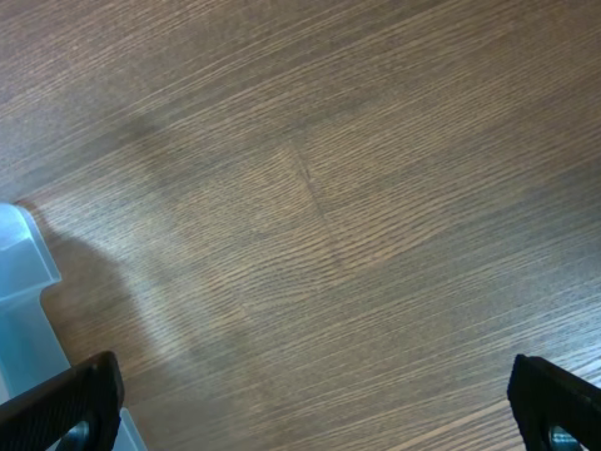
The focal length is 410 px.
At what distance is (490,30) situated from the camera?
26.4 centimetres

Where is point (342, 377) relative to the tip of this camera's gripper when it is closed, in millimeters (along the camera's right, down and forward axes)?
(24, 71, 185)

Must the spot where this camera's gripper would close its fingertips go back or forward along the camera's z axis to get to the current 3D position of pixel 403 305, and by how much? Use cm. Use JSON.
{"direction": "forward", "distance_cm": 17.9}

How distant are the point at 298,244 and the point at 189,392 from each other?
131mm

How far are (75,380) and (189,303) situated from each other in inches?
8.53

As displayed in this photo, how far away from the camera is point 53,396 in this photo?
0.073 metres

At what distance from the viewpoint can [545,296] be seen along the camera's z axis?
10.30 inches

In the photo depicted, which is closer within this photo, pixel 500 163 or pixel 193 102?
pixel 500 163

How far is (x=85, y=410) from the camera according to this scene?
83 mm

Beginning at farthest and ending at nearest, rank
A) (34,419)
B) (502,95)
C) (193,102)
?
(193,102) > (502,95) > (34,419)

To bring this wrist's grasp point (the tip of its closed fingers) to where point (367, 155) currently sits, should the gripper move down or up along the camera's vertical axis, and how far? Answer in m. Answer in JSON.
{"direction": "up", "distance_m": 0.082}

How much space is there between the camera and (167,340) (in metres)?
0.294

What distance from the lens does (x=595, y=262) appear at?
0.844ft

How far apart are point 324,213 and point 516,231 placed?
0.130 m

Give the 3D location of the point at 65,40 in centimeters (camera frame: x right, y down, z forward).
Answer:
(-16.9, -13.3, 30.1)

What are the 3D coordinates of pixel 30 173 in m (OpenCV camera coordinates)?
(-0.195, -0.038, 0.305)

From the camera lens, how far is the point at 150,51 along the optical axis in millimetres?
293

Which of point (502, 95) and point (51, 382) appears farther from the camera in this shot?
point (502, 95)

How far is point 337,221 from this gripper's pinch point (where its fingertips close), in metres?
0.189

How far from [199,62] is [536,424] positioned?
11.25 inches

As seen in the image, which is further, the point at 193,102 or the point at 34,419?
the point at 193,102

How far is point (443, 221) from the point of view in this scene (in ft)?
0.884

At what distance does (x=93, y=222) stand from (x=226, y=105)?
12.7 cm

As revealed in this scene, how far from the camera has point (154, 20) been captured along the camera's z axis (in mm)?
292

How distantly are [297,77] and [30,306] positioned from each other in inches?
9.42

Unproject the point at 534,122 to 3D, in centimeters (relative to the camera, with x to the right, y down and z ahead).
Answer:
(15.7, -6.9, 26.1)

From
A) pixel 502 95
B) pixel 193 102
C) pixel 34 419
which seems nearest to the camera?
pixel 34 419
